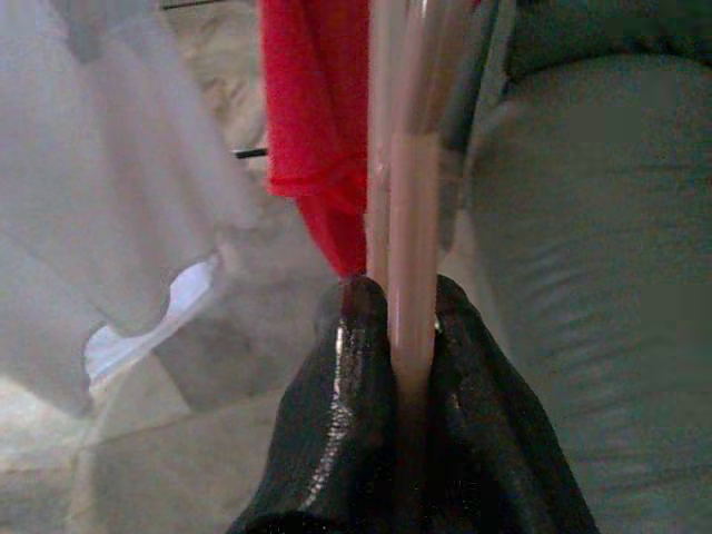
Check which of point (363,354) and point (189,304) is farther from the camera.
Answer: point (189,304)
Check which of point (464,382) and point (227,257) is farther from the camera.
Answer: point (227,257)
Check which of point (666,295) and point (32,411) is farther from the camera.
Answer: point (32,411)
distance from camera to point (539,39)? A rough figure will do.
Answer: ~18 inches
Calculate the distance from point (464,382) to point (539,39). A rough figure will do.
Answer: ~20 inches
